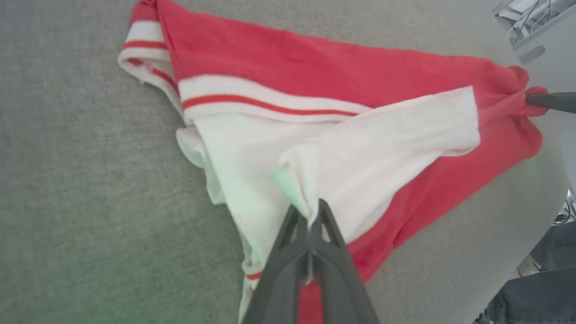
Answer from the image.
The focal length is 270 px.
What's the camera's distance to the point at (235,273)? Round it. The point at (235,273) sits about 12 centimetres away.
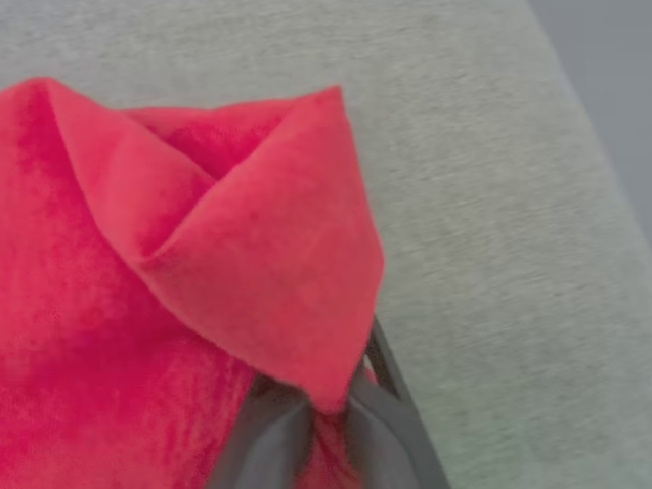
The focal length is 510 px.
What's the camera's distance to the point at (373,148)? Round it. The point at (373,148) sits about 19 centimetres away.
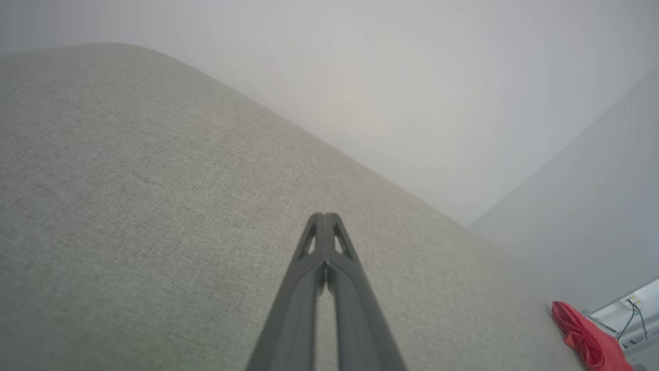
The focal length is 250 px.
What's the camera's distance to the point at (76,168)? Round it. The point at (76,168) sits about 19 centimetres away.
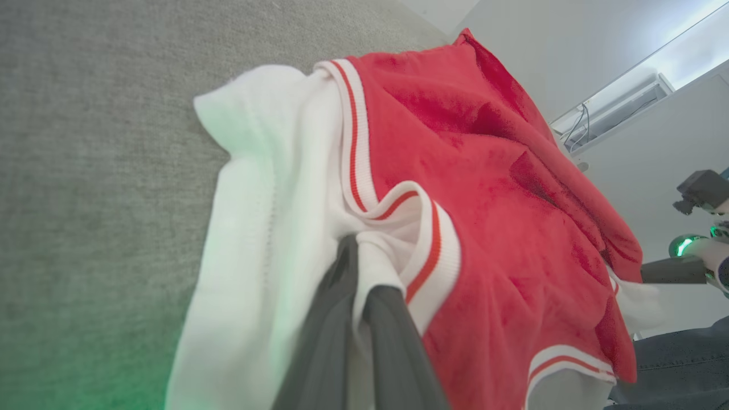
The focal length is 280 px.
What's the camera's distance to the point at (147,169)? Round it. The point at (147,169) sits about 8 centimetres away.
